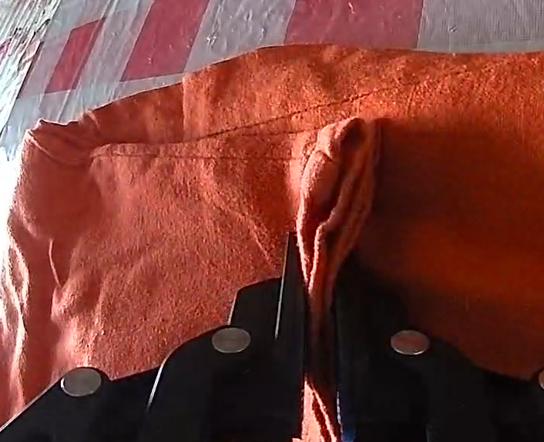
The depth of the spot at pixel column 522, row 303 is 8.9 centimetres.
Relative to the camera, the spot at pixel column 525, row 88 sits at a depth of 8.1 centimetres.
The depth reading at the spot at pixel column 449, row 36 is 12.8 centimetres.
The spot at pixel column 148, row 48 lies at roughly 23.2 centimetres from the camera.
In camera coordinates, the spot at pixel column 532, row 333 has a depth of 8.7 centimetres.
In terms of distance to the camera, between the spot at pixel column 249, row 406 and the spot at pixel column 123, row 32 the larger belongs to the spot at pixel column 123, row 32.
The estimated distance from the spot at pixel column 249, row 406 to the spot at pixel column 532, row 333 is 5.9 centimetres.
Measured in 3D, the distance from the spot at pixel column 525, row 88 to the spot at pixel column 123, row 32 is 24.0 centimetres.
